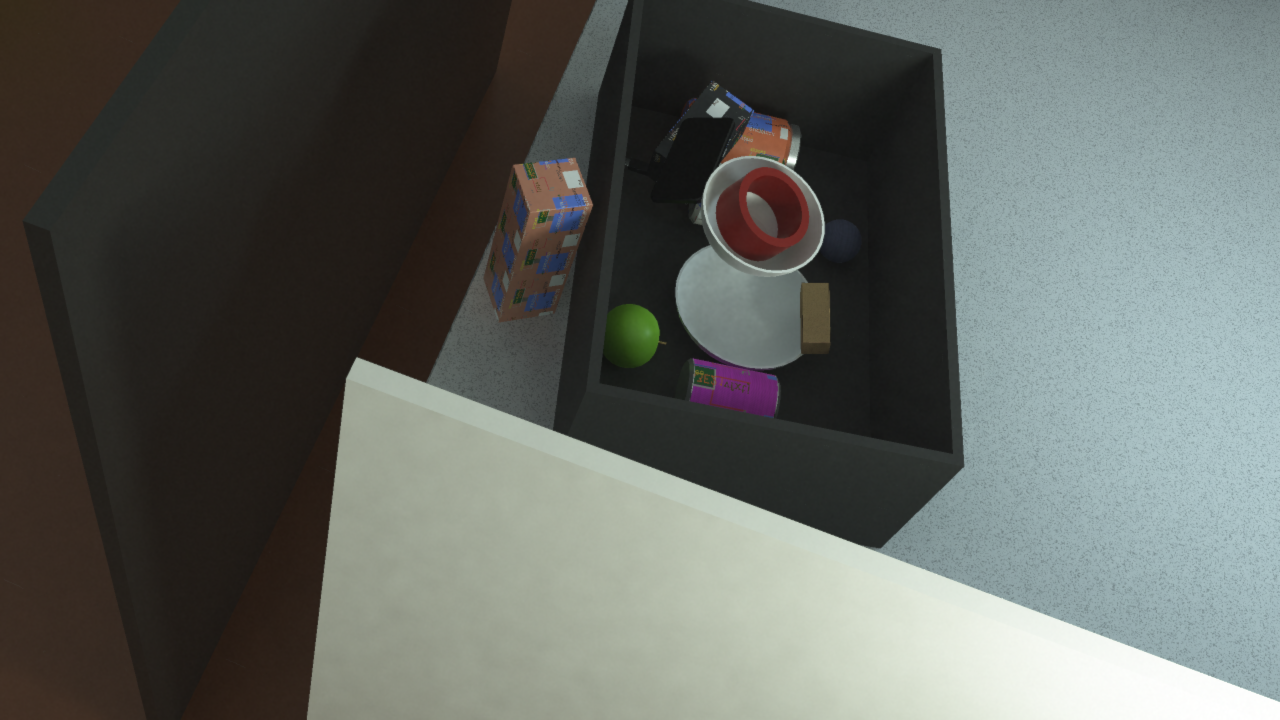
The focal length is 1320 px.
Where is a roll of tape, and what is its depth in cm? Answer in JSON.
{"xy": [780, 203], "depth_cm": 153.6}
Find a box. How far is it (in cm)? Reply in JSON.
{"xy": [536, 238], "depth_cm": 143.5}
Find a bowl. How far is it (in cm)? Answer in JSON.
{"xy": [740, 312], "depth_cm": 165.7}
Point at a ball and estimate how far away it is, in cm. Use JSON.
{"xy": [840, 241], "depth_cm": 169.7}
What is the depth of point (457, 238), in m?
2.741
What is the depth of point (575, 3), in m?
3.172
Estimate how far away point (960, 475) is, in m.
1.621
